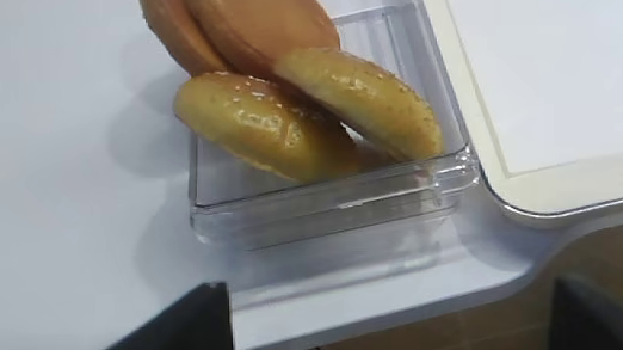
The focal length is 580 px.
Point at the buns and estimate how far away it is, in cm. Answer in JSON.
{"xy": [347, 98], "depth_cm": 25.2}
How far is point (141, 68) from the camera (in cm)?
41.7
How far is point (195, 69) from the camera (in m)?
0.32
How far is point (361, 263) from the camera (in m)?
0.31
